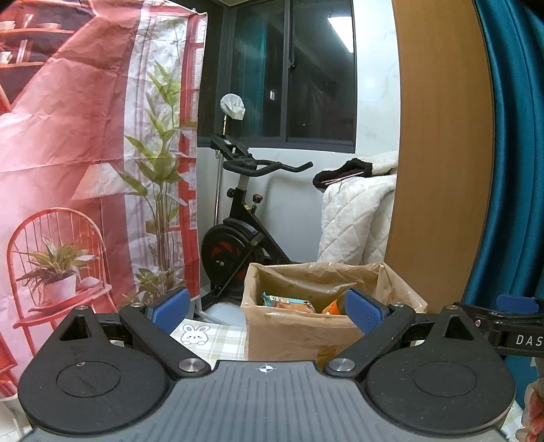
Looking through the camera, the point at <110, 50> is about 0.616 m away.
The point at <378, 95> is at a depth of 1.124 m.
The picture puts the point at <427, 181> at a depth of 0.638 m.
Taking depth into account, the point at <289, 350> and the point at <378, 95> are 1.299 m apart.
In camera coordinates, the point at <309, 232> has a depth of 1.532 m.
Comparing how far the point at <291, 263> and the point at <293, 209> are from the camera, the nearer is the point at <291, 263>.
